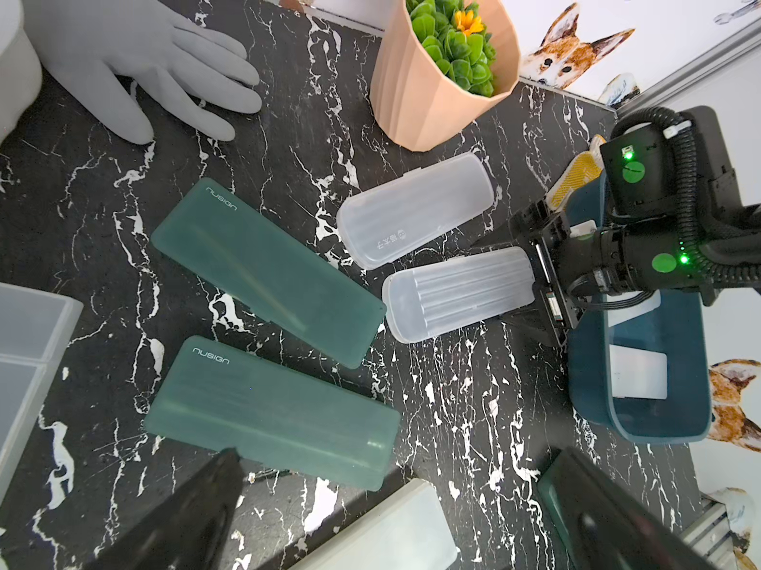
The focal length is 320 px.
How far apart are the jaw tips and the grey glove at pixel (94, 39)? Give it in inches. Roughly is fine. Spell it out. Fourteen inches
